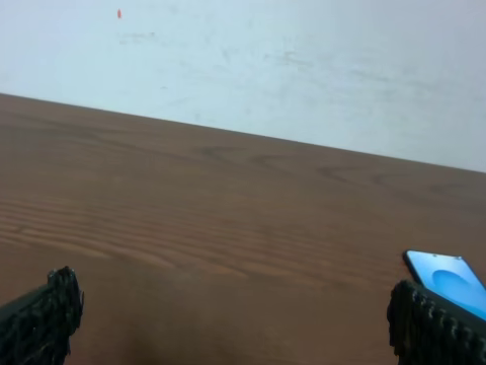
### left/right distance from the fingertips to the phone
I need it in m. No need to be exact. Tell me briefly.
Roughly 0.23m to the right.

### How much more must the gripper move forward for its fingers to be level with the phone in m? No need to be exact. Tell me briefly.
The phone: 0.21m.

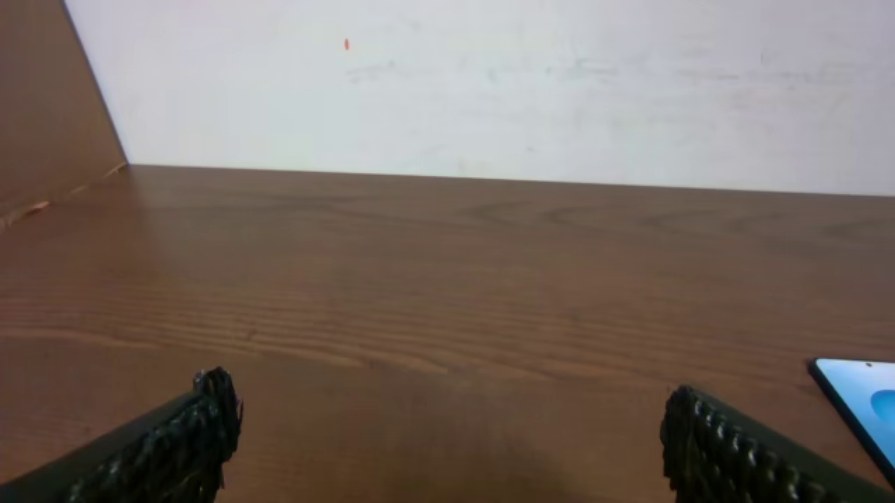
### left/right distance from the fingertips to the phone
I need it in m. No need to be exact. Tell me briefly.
Roughly 0.28m to the right.

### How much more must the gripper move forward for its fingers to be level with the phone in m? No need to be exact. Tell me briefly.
The phone: 0.17m.

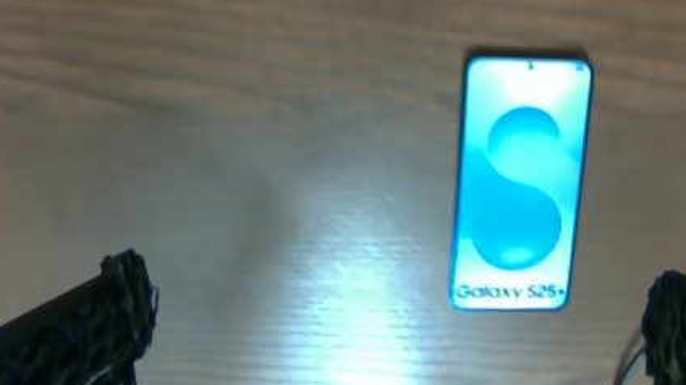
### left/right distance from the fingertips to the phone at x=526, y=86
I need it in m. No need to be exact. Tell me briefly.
Roughly 0.07m to the right.

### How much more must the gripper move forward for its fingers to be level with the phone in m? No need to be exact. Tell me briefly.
The phone: 0.21m.

